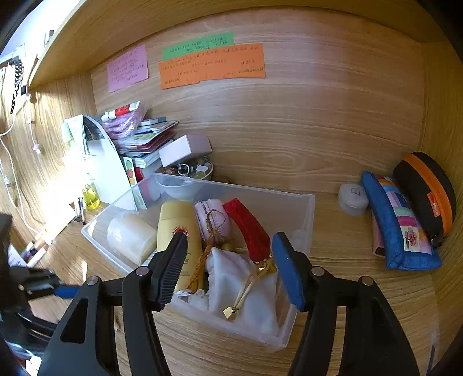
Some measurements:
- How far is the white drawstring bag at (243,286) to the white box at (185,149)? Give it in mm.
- 232 millimetres
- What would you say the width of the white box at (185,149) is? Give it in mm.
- 40 millimetres
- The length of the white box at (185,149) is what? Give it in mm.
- 98 millimetres
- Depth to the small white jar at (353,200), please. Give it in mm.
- 254 millimetres
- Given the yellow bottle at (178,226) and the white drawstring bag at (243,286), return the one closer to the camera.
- The white drawstring bag
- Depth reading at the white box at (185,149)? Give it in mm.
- 285 millimetres
